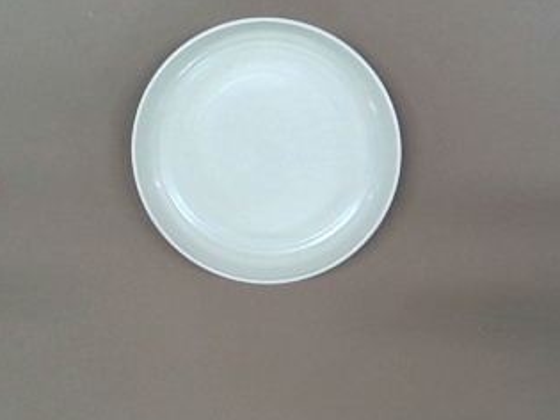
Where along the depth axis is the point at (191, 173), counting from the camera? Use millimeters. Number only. 533
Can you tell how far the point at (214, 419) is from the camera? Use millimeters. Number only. 593
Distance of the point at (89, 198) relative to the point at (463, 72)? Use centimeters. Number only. 30.4
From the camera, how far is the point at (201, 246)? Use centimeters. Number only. 53.8
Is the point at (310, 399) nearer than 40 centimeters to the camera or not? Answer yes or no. no
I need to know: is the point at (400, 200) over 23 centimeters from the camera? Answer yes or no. yes
